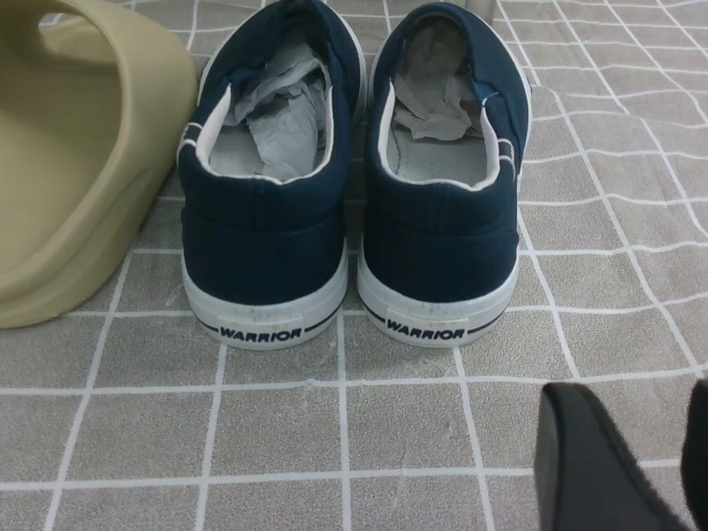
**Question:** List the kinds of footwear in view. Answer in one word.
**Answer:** Sneakers

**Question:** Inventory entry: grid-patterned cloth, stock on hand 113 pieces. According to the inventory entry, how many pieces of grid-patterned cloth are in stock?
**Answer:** The entry lists 113 pieces in stock.

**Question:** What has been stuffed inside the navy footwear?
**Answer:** Crumpled paper is inside the navy footwear.

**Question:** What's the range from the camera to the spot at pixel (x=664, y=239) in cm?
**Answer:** 33.9

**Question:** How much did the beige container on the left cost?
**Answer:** Can't tell from the photo.

